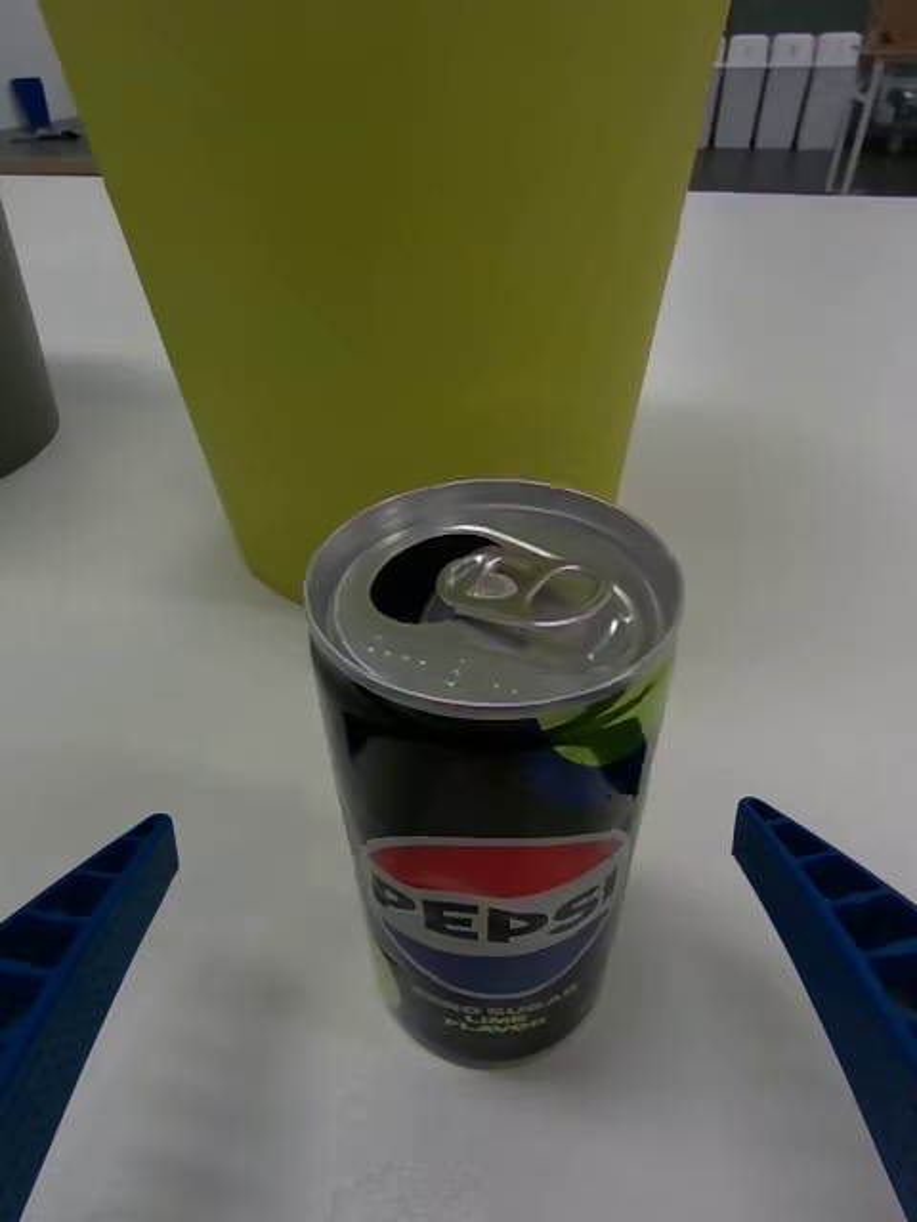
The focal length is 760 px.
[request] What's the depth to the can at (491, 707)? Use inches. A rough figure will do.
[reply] The camera is 3 inches from the can at (491, 707).
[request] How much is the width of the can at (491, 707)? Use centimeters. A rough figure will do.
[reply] I'd estimate 5 centimeters.
